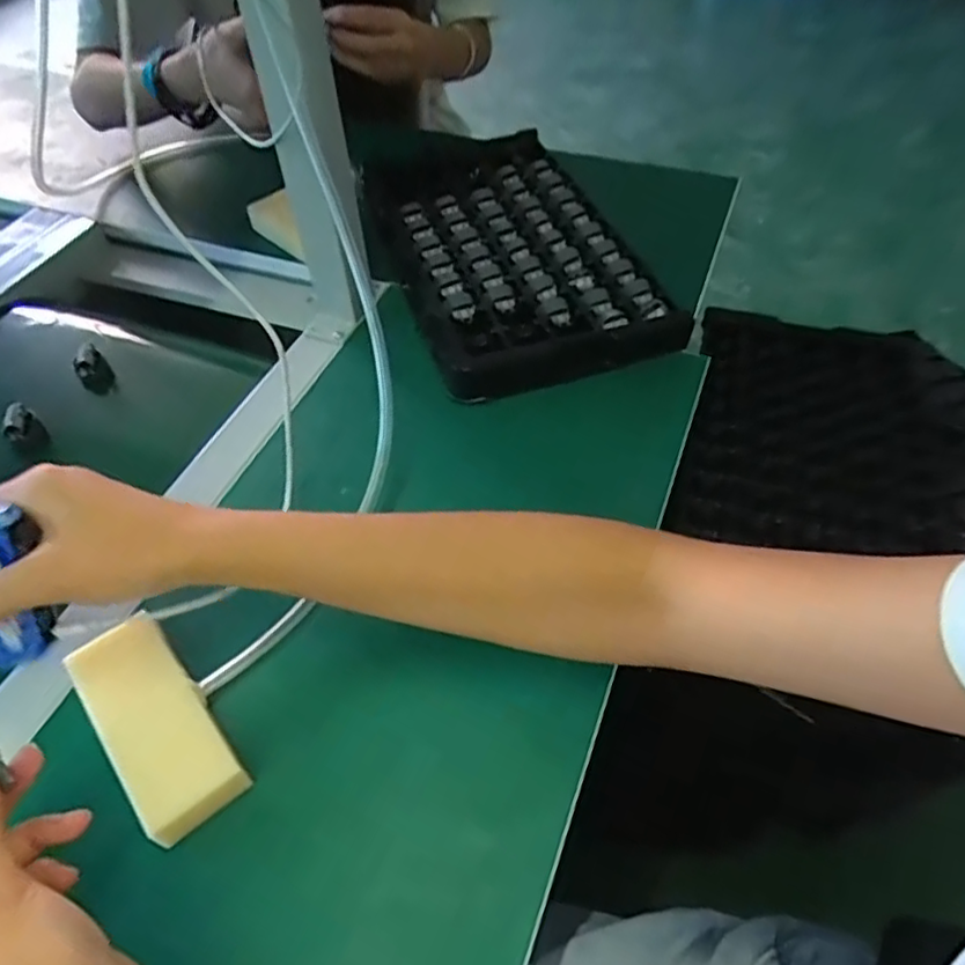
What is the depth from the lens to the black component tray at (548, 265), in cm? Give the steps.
Edge pixels: (444, 382), (691, 313)
True span across the line of sight ≈ 23.7 cm
Span in pixels = √((691 - 444)² + (382 - 313)²) = 256 px
Focal length ≈ 710 px
Distance = focal length × true span / span in pixels = 710 × 23.7 / 256 = 65.7 cm
